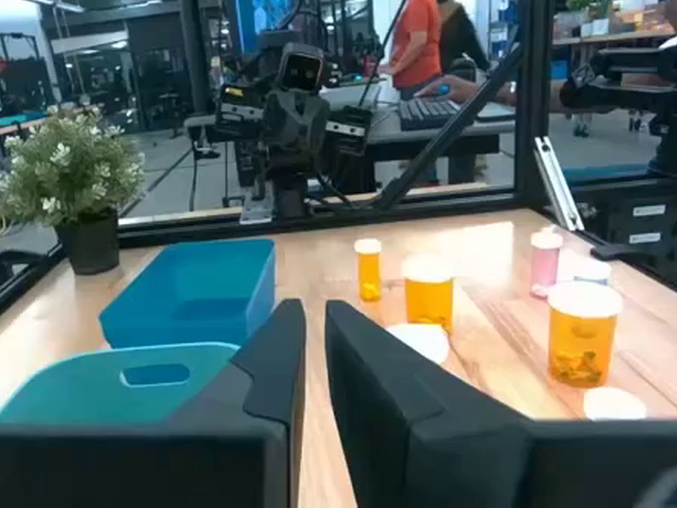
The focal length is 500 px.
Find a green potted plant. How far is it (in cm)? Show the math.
Location: (72, 180)
Edges: (10, 169), (124, 204)
Span in pixels = sqrt((124 - 10)^2 + (204 - 169)^2) = 119 px
Actual span ≈ 14.1 cm
Depth = focal length * actual span / span in pixels = 500 * 14.1 / 119 = 59.2 cm
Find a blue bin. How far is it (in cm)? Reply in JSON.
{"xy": [197, 299], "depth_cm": 56.6}
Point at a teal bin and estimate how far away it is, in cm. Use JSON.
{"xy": [86, 391], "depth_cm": 32.4}
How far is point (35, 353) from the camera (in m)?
0.494
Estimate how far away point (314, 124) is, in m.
0.554
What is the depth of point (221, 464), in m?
0.035
